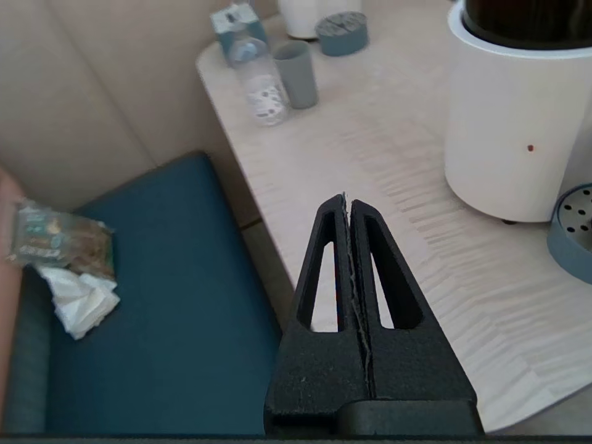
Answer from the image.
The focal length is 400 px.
The range from the camera to pixel (x=137, y=118) is 51.2 inches.
The depth of pixel (x=413, y=209) is 23.0 inches.
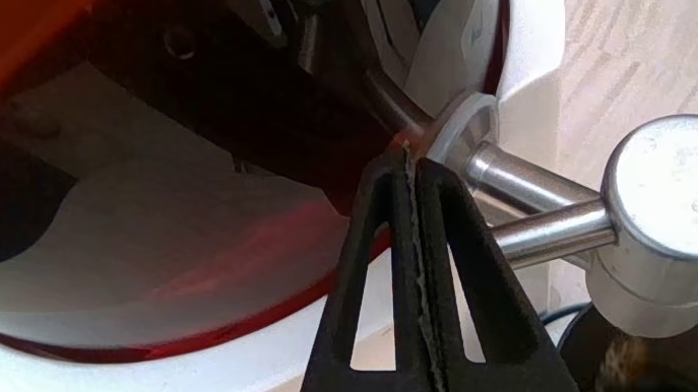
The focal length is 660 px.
The range from the camera to the thin brown stream located at (x=625, y=356) is 8.0 inches.
The depth of pixel (x=554, y=229) is 4.3 inches.
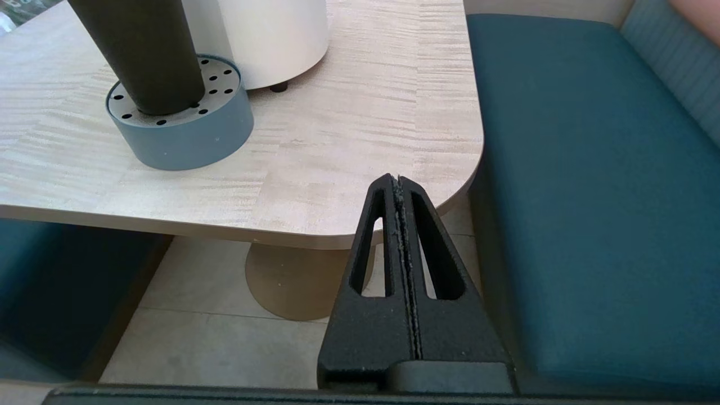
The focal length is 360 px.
The range from the camera to the cup located at (x=141, y=51) is 10.6 inches.
The depth of pixel (x=458, y=172) is 13.0 inches.
